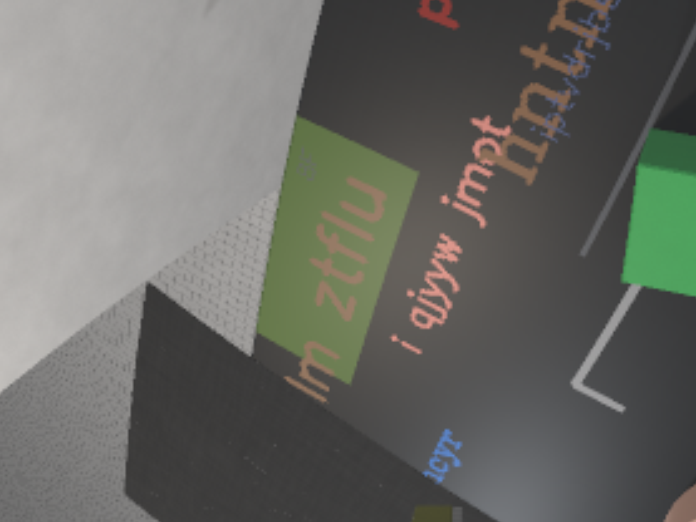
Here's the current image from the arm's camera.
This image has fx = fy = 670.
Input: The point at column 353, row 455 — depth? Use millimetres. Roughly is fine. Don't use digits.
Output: three hundred sixty millimetres
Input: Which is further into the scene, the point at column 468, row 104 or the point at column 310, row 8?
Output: the point at column 310, row 8
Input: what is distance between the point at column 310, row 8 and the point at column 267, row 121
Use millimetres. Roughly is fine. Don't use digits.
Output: one hundred sixty-eight millimetres
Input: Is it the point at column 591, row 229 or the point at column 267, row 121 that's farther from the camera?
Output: the point at column 267, row 121
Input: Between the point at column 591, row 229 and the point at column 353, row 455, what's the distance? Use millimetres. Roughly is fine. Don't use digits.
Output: one hundred ninety-five millimetres
